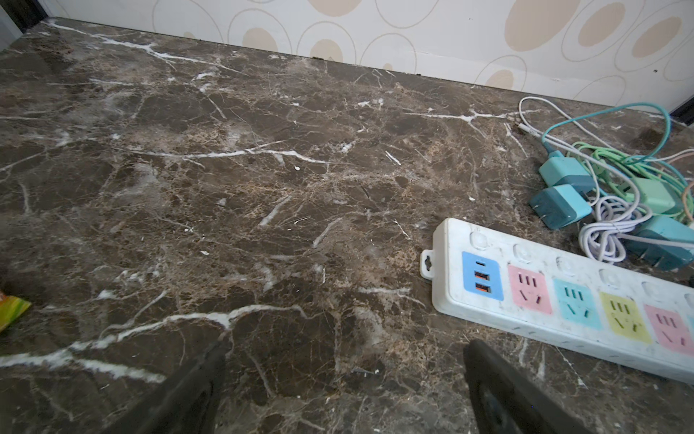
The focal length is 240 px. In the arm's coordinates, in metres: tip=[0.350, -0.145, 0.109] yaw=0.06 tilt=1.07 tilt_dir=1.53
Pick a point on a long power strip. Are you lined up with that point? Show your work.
Long power strip: at (521, 286)
Where the gripper would land if lowered straight down: (317, 374)
Offset right in the image: about 0.167 m
Offset up in the image: about 0.056 m
Image right, in the arm's axes = (cos(yaw), sin(yaw)) = (cos(0.06), sin(0.06)) = (0.998, 0.060)
Image up, in the arm's axes = (-sin(yaw), cos(yaw)) = (-0.060, 0.998)
Move = offset right * image right + offset up * image up = 0.167 * (0.998, 0.060) + 0.056 * (-0.060, 0.998) = (0.163, 0.066) m
New position = tip + move = (0.350, -0.145) + (0.163, 0.066) = (0.513, -0.079) m
Length of the move = sqrt(0.163^2 + 0.066^2) = 0.176 m
Lined up (within 0.02 m)? 0.176 >= 0.02, so no
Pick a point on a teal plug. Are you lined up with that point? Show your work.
Teal plug: at (562, 169)
Where the gripper would land if lowered straight down: (317, 374)
Offset right in the image: about 0.296 m
Offset up in the image: about 0.204 m
Image right, in the arm's axes = (cos(yaw), sin(yaw)) = (cos(0.06), sin(0.06)) = (0.998, 0.060)
Image up, in the arm's axes = (-sin(yaw), cos(yaw)) = (-0.060, 0.998)
Move = offset right * image right + offset up * image up = 0.296 * (0.998, 0.060) + 0.204 * (-0.060, 0.998) = (0.283, 0.221) m
New position = tip + move = (0.350, -0.145) + (0.283, 0.221) = (0.633, 0.076) m
Length of the move = sqrt(0.283^2 + 0.221^2) = 0.359 m
Lined up (within 0.02 m)? 0.359 >= 0.02, so no
